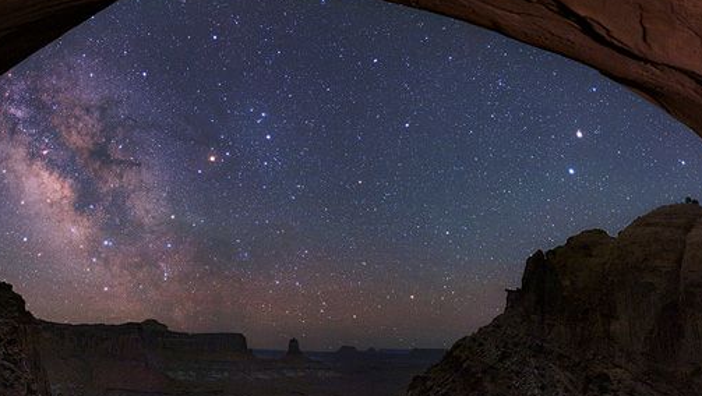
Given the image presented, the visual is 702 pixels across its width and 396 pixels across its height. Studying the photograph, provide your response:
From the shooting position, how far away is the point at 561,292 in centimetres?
1198

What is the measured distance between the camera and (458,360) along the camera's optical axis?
1388cm

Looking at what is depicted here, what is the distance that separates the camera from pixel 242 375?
2383 inches

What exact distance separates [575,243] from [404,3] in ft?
27.5

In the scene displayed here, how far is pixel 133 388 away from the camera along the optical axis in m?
44.6

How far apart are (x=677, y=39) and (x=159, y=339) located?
201 ft

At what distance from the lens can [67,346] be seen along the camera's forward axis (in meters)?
45.3

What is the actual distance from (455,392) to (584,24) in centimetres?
1023

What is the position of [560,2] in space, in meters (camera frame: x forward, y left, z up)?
(4.11, -1.23, 1.15)

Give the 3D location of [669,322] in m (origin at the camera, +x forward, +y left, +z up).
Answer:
(10.27, -4.89, -1.97)

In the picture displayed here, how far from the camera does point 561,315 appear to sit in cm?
1193

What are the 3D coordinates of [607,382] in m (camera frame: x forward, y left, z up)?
(10.62, -4.15, -3.04)

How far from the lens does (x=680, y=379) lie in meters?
9.80

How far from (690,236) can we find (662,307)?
1.20 meters

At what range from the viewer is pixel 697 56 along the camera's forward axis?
384 centimetres

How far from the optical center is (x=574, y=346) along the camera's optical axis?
11.5m

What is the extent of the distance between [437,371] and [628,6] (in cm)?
1165

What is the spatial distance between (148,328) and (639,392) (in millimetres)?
56370
